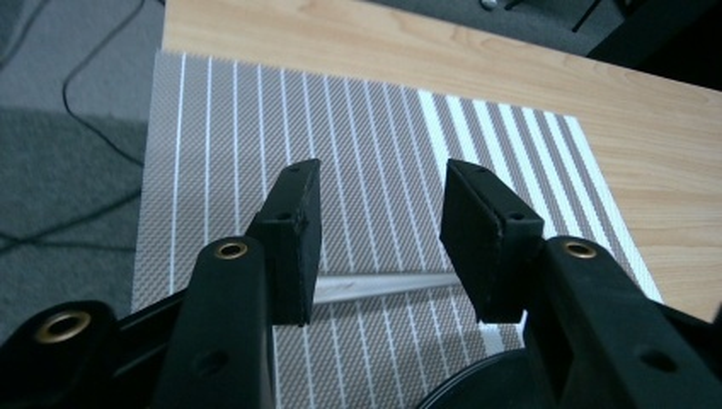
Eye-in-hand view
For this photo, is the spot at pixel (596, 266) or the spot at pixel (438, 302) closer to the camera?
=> spot at pixel (596, 266)
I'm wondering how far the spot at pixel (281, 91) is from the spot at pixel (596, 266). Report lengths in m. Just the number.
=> 0.177
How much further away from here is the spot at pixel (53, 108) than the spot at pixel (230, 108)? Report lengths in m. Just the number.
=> 0.620
